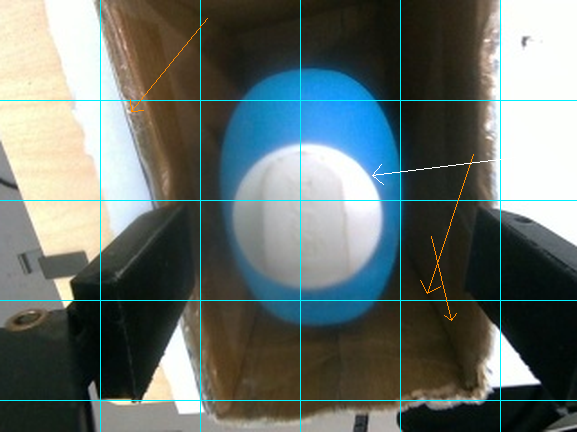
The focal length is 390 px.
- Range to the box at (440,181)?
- 14.4 centimetres
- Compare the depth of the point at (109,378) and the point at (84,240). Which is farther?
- the point at (84,240)
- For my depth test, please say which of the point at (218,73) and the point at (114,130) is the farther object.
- the point at (114,130)
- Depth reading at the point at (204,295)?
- 14.1 centimetres
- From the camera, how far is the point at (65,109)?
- 29.9 centimetres
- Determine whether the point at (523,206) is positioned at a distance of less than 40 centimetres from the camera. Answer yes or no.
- yes
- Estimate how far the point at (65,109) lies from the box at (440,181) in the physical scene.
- 28.4 centimetres
